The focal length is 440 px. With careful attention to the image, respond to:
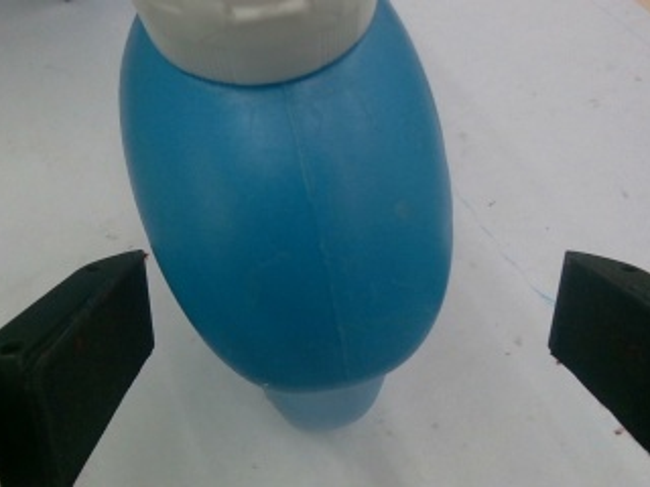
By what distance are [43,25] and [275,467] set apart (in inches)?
13.41

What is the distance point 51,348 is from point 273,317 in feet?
0.10

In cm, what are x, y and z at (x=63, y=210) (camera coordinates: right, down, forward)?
(-15.0, -1.9, 24.6)

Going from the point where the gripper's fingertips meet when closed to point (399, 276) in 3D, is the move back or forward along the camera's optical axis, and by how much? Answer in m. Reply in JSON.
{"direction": "back", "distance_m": 0.049}

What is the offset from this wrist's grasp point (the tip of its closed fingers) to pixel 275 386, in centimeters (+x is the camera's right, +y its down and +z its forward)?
(-1.2, 1.6, -4.4)

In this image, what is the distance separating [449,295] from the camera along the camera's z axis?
8.84 inches

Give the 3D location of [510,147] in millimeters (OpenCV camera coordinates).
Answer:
(109, -57, 264)

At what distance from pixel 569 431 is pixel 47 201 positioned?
29.3cm

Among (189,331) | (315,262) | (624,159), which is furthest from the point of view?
(624,159)

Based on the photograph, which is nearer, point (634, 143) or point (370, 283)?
point (370, 283)

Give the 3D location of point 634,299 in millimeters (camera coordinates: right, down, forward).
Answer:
(52, 9, 75)

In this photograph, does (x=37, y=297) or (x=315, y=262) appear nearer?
(x=315, y=262)

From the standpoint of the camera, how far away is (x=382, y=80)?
0.06m

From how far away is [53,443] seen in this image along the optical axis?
0.198 ft

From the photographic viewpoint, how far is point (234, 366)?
0.07 meters

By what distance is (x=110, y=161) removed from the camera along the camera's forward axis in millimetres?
261

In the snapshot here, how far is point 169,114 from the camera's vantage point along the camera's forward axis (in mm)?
59

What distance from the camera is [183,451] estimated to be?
193 mm

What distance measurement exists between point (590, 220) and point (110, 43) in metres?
0.33

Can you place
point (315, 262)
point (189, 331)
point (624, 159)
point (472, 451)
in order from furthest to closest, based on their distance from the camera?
point (624, 159) > point (189, 331) > point (472, 451) > point (315, 262)

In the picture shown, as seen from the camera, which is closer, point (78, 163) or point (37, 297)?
point (37, 297)

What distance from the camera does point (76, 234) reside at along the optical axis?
0.24 meters

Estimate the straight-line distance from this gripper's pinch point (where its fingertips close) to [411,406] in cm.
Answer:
11.7

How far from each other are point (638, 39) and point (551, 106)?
90 millimetres

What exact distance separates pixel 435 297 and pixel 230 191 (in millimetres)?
36

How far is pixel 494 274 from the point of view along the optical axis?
229 mm

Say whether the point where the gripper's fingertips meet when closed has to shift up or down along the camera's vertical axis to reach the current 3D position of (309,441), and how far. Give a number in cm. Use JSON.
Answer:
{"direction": "down", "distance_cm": 8.1}
